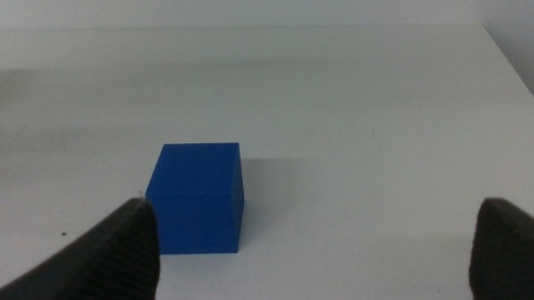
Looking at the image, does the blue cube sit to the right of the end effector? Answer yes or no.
No
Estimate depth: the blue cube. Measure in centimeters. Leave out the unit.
28.9
